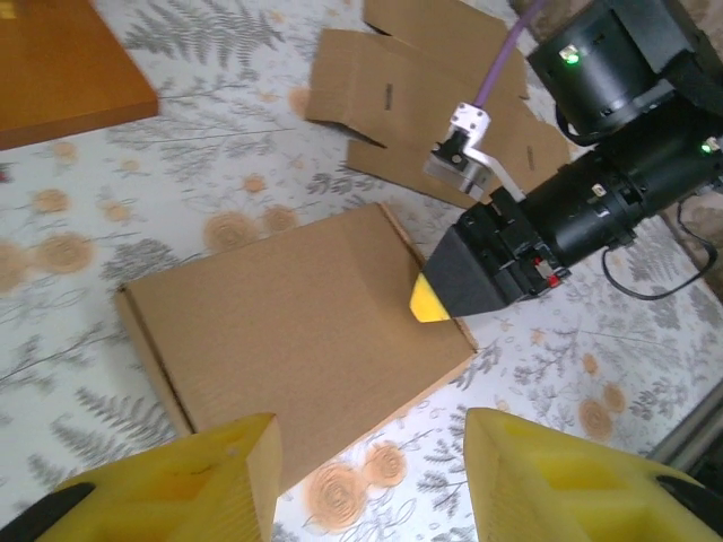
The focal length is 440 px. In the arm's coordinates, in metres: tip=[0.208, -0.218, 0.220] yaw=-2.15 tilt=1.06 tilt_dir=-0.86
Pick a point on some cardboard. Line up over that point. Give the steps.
Cardboard: pixel (295, 326)
Going straight down, the gripper lands at: (220, 497)
Error right in the picture: about 0.023 m
Error up in the picture: about 0.091 m
Picture right, in the arm's axes = (cos(yaw), sin(yaw)) = (cos(-2.15), sin(-2.15)) = (-0.547, -0.837)
Picture up, in the arm's axes = (-sin(yaw), cos(yaw)) = (0.837, -0.547)
Move = error right * picture right + error up * picture up = 0.023 * (-0.547, -0.837) + 0.091 * (0.837, -0.547) = (0.064, -0.069) m
New position = tip + move = (0.208, -0.218) + (0.064, -0.069) = (0.272, -0.287) m
Distance to move = sqrt(0.064^2 + (-0.069)^2) = 0.094 m
Already lined up (within 0.02 m)? 0.094 >= 0.02, so no
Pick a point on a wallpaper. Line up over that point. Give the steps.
Wallpaper: pixel (114, 206)
Going straight down, the gripper lands at: (220, 497)
Error right in the picture: about -0.100 m
Error up in the picture: about 0.177 m
Picture right, in the arm's axes = (cos(yaw), sin(yaw)) = (cos(-2.15), sin(-2.15)) = (-0.547, -0.837)
Picture up, in the arm's axes = (-sin(yaw), cos(yaw)) = (0.837, -0.547)
Move = error right * picture right + error up * picture up = -0.100 * (-0.547, -0.837) + 0.177 * (0.837, -0.547) = (0.203, -0.013) m
New position = tip + move = (0.208, -0.218) + (0.203, -0.013) = (0.411, -0.231) m
Distance to move = sqrt(0.203^2 + (-0.013)^2) = 0.203 m
Already lined up (within 0.02 m)? 0.203 >= 0.02, so no
